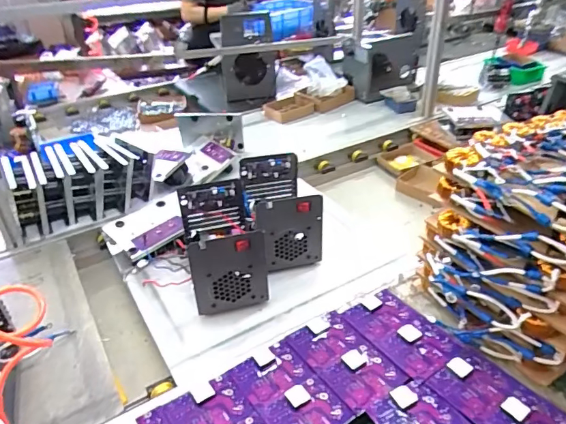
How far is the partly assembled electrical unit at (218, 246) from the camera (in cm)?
100.1
